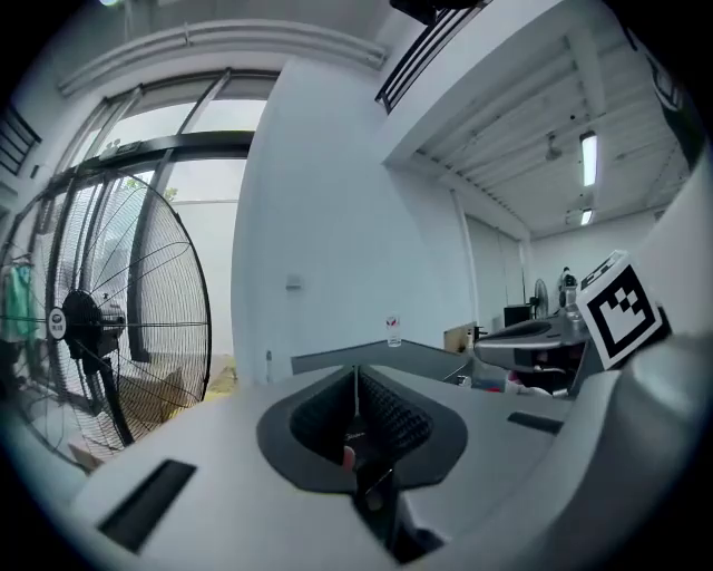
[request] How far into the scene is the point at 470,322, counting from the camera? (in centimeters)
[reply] Roughly 182.2 cm from the viewpoint.
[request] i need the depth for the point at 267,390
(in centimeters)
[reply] 7.1 cm.
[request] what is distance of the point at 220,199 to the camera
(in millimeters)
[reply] About 1183 mm from the camera.
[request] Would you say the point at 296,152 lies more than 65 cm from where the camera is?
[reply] yes
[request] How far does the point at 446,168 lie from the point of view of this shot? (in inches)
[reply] Depth: 74.6 in.
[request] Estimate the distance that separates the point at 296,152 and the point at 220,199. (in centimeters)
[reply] 80.0 cm or so.
